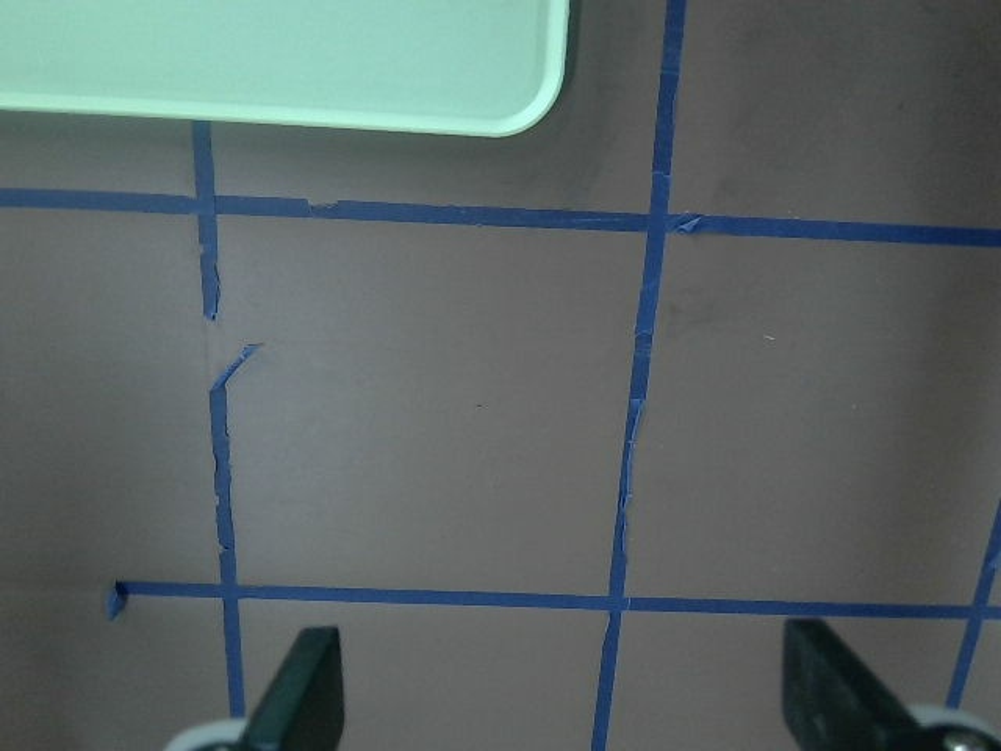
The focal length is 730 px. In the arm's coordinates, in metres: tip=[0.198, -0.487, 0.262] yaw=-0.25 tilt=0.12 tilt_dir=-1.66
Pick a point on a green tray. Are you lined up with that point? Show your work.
Green tray: pixel (429, 66)
Going straight down, the gripper lands at: (518, 377)
Offset right in the image ≈ -0.042 m
Offset up in the image ≈ 0.168 m
Image right, in the arm's axes = (cos(yaw), sin(yaw)) = (cos(-0.25), sin(-0.25)) = (0.969, -0.247)
Image up, in the arm's axes = (-sin(yaw), cos(yaw)) = (0.247, 0.969)
Move = offset right × image right + offset up × image up = -0.042 × (0.969, -0.247) + 0.168 × (0.247, 0.969) = (0.001, 0.173) m
Goal = tip + move = (0.198, -0.487) + (0.001, 0.173) = (0.199, -0.314) m
Length of the move = √(0.001² + 0.173²) = 0.173 m
Lined up (within 0.02 m)? 0.173 ≥ 0.02, so no
